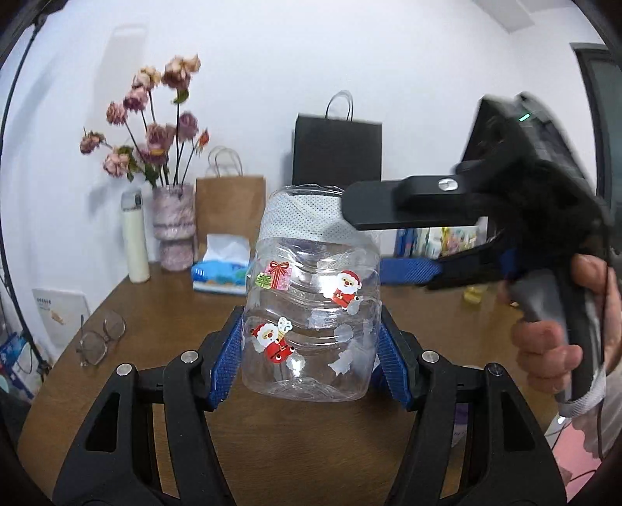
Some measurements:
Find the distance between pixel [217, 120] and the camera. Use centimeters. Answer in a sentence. The estimated depth of pixel [217, 120] from the camera is 63.8 centimeters.
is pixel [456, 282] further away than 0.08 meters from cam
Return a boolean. true
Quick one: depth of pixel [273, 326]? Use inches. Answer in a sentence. The camera is separated from pixel [273, 326] by 3.5 inches.
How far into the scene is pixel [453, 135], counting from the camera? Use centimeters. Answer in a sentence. The camera sees pixel [453, 135] at a depth of 87.1 centimeters.
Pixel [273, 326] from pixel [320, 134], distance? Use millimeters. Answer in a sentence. The estimated distance from pixel [320, 134] to pixel [273, 326] is 640 millimeters.
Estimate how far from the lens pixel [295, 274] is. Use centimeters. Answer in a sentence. The estimated depth of pixel [295, 274] from the camera is 9.9 centimeters.
